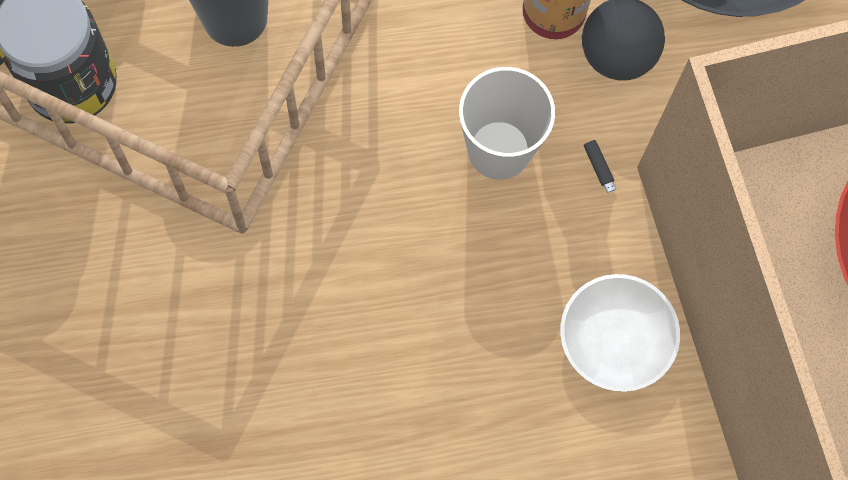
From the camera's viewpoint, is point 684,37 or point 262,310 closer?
point 262,310

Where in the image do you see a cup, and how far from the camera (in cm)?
[505, 120], 121.6 cm

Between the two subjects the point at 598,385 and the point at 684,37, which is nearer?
the point at 598,385

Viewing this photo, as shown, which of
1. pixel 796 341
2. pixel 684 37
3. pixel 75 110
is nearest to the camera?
pixel 796 341

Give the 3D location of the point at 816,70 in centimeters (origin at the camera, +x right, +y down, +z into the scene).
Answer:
(28.1, -12.1, 107.4)

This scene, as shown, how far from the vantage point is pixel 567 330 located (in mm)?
1161

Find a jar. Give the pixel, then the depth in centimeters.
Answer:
[57, 52], 110.8 centimeters

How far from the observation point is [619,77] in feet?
3.946

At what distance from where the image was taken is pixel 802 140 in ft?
4.009

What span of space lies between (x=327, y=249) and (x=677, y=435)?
309 mm

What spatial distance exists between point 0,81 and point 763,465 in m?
0.621

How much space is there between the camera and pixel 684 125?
105.4 centimetres

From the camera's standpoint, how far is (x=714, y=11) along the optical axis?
1.201 metres

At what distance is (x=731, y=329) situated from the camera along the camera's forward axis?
1063 millimetres

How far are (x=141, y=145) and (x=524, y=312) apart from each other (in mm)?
323

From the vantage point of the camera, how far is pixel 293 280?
3.877 ft

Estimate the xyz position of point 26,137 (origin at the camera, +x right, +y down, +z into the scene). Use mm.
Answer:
(-321, -83, 1211)

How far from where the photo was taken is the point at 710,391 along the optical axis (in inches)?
45.70
